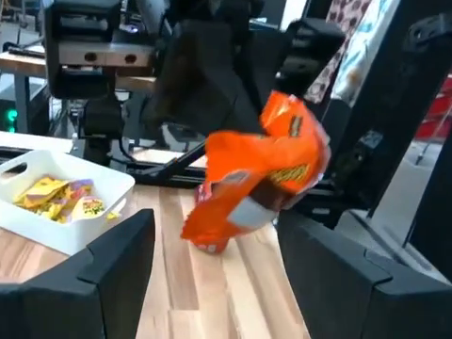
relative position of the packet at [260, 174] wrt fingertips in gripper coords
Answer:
Right 1.5cm, up 1.6cm, forward 1.0cm.
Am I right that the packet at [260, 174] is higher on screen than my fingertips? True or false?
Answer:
True.
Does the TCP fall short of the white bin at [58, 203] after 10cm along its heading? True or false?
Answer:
True.
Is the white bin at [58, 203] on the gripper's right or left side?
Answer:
Left.
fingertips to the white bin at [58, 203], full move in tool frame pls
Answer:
Left 22.7cm, down 16.1cm, forward 34.8cm.
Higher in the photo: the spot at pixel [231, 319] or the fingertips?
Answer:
The fingertips.
